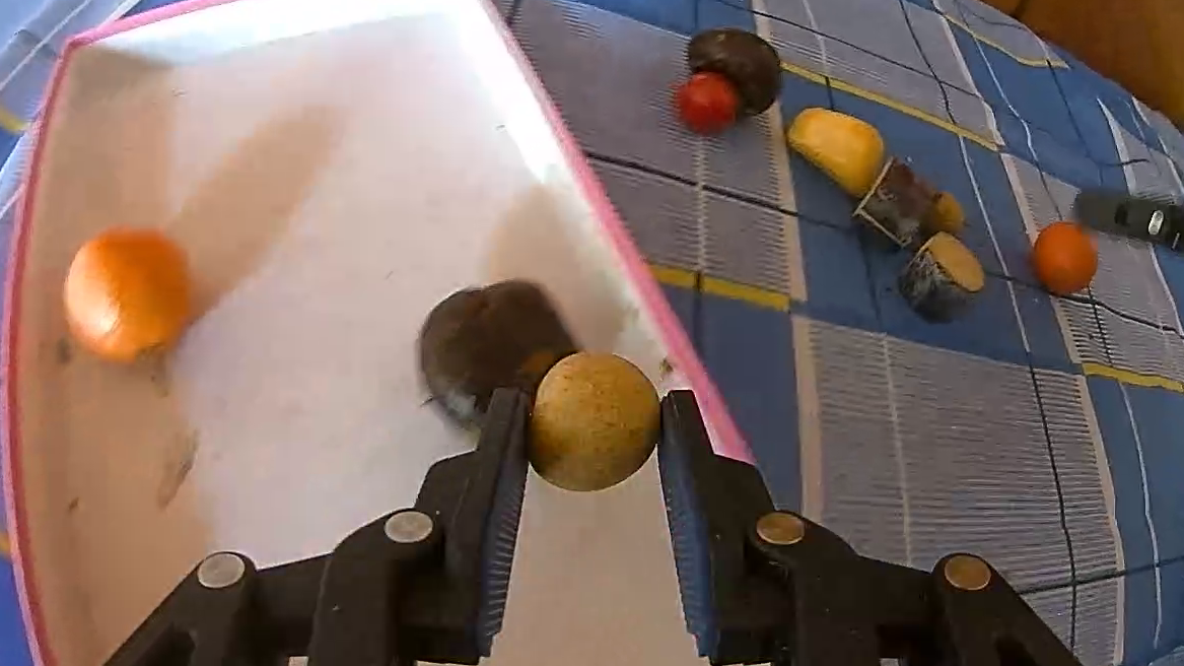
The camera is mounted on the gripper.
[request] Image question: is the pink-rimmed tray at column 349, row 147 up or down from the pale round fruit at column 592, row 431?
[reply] up
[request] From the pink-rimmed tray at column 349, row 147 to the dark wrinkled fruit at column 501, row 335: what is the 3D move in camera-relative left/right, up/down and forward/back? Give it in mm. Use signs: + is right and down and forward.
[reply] 67, 59, -64
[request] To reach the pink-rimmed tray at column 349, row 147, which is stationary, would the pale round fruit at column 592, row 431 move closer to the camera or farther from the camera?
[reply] farther
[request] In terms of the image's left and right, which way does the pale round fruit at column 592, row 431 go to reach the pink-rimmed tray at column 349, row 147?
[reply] left
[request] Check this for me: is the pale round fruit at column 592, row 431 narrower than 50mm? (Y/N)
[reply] Y
